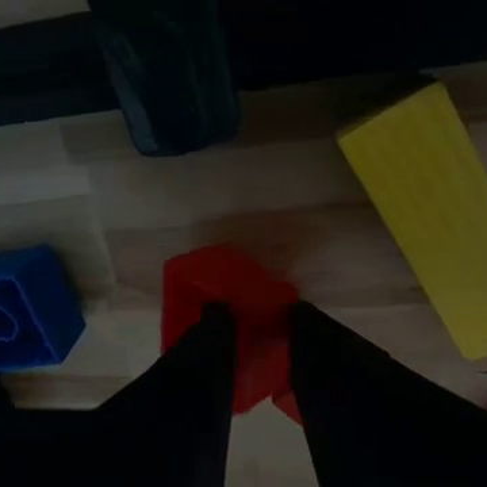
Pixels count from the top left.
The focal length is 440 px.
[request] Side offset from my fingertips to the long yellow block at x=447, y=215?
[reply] My estimate is 4.1 cm to the right.
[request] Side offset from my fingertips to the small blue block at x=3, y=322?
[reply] My estimate is 7.6 cm to the left.
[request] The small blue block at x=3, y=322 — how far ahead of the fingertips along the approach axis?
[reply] About 1.7 cm.
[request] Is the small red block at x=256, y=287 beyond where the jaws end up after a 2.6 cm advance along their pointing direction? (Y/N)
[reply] N
